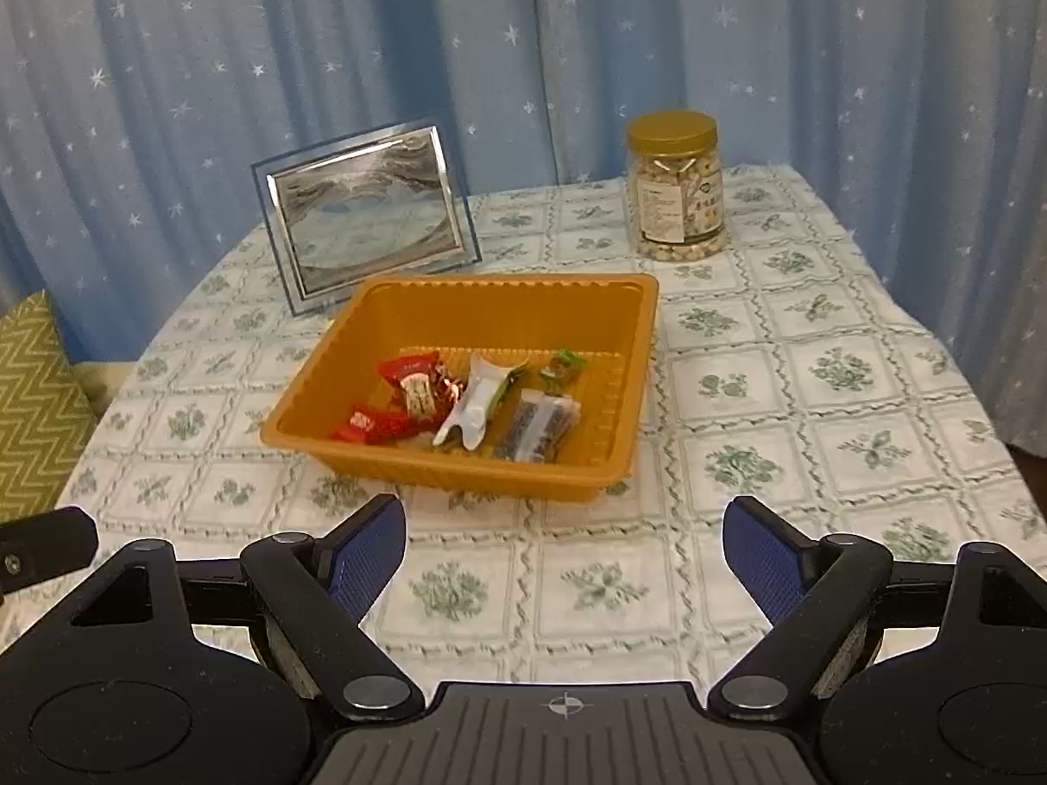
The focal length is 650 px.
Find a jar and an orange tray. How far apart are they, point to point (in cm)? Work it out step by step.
Jar: pixel (674, 146), depth ≈ 59.9 cm
Orange tray: pixel (515, 317), depth ≈ 55.8 cm
Gap across the image ≈ 22.6 cm
Depth gap = 59.9 − 55.8 = 4.1 cm
Distance = √(gap across the image² + depth gap²) = √(22.6² + 4.1²) = 23.0 cm
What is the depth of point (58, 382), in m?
0.85
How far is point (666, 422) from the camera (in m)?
0.49
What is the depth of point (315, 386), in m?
0.49
